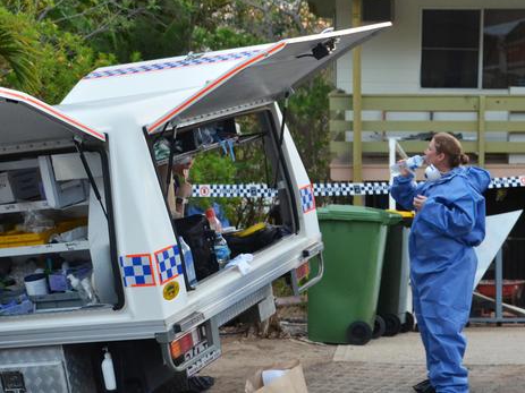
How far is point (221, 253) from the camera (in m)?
8.375
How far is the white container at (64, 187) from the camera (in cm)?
676.2
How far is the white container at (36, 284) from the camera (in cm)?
700.0
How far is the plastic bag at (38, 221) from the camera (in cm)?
718.0
